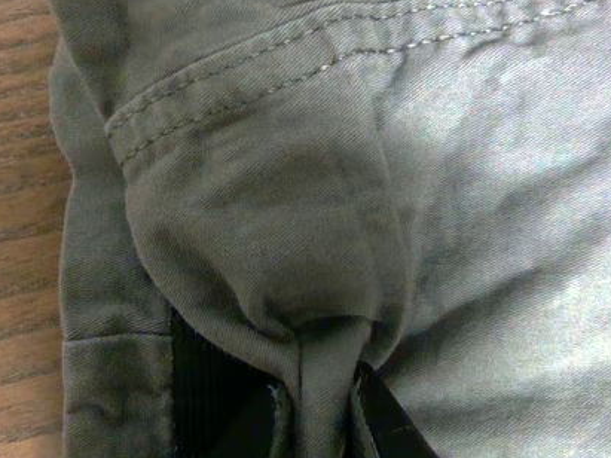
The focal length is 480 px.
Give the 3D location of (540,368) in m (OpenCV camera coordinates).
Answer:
(0.058, 0.034, 0.118)

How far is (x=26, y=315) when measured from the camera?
0.378 feet

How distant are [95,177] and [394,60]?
76 millimetres

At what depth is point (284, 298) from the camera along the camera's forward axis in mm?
105

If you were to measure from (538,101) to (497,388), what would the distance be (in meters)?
0.073

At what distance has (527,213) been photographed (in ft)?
0.395

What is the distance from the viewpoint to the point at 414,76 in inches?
4.62

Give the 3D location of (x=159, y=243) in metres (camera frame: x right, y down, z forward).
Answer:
(-0.031, 0.003, 0.106)

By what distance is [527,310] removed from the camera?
0.118 m

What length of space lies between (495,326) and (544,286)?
0.017 metres

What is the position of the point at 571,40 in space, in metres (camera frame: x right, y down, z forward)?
(0.070, -0.049, 0.122)

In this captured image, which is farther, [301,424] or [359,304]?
[359,304]

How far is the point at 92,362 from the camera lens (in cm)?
10.8

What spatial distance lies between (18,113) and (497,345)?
0.420ft

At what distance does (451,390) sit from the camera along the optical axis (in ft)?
0.378

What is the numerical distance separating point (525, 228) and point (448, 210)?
21mm

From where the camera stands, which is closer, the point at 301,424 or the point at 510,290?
the point at 301,424

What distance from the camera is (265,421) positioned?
69 mm

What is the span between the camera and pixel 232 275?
0.105m

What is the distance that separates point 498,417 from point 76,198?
0.370 ft
